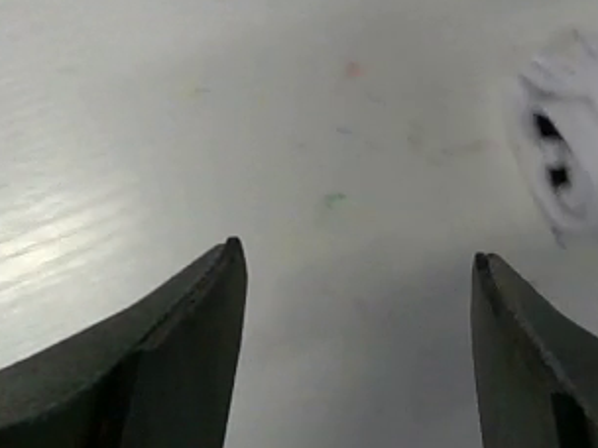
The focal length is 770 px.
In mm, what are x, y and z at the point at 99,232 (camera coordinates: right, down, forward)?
(-53, 2, 216)

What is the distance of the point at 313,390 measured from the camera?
0.709 feet

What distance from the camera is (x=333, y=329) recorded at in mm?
218

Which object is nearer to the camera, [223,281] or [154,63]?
[223,281]

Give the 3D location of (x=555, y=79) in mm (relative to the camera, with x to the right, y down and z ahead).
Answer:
(76, -43, 220)

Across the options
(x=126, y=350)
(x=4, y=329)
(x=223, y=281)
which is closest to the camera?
(x=126, y=350)

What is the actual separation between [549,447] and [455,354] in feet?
0.47

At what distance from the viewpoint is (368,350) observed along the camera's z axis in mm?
218

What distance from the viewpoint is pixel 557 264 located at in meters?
0.22

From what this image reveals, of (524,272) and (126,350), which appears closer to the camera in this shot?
(126,350)

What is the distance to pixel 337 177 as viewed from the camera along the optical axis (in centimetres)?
22.1

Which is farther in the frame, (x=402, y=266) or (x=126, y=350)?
(x=402, y=266)

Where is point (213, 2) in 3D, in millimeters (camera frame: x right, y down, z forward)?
(-24, -64, 223)

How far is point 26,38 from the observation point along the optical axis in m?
0.22

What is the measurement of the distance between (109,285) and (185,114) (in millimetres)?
51

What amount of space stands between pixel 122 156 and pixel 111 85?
20 millimetres

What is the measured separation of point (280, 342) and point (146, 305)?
105 mm

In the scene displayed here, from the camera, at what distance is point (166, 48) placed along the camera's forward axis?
221mm

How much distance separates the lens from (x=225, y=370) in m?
0.14

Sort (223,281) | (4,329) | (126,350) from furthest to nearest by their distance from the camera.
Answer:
(4,329) > (223,281) > (126,350)

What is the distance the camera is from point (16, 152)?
0.22 m

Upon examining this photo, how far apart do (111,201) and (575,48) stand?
144 millimetres

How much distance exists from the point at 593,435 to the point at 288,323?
15.5cm
